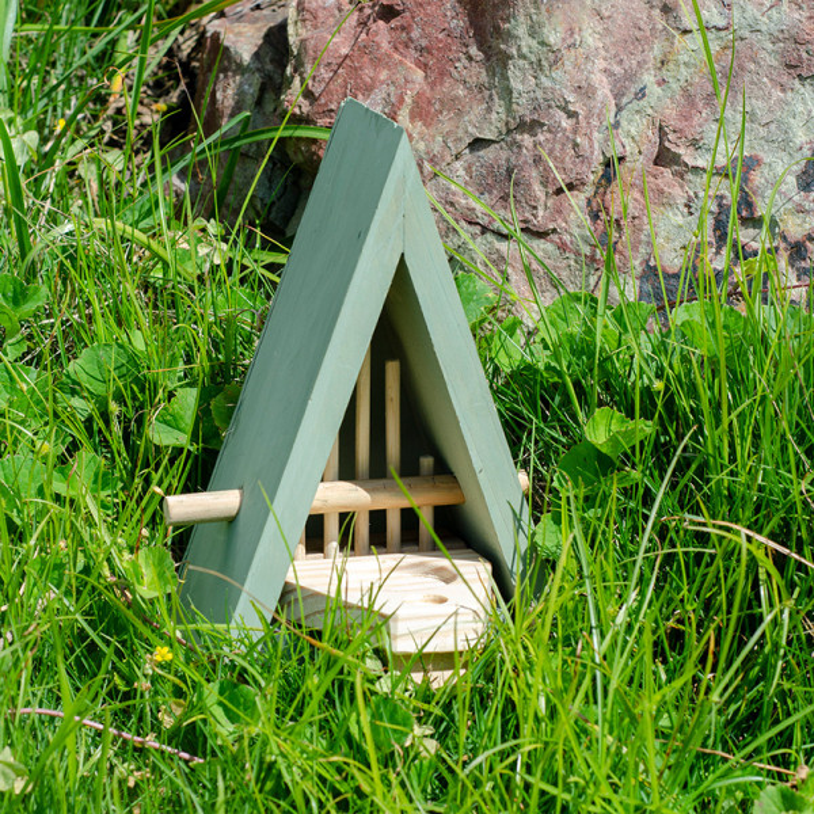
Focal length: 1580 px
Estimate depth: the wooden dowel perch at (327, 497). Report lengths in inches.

27.7 inches

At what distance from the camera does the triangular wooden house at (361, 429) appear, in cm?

71.8 centimeters

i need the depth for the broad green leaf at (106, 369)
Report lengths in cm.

80.3 centimeters

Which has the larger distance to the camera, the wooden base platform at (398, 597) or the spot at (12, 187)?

the spot at (12, 187)

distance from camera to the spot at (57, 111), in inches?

40.4 inches

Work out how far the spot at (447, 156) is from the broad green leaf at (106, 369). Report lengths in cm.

24.4 centimeters

